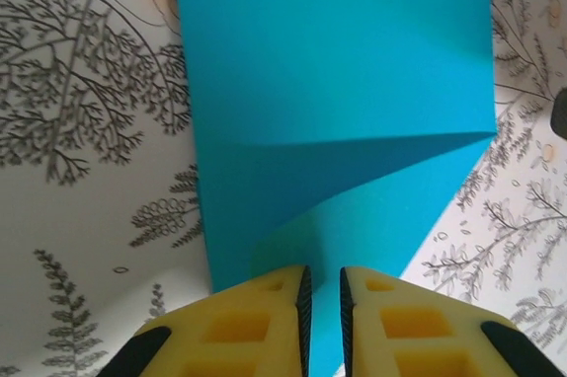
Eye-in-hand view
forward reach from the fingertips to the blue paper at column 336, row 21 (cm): 5.5
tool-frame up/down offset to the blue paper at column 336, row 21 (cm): up: 5.4
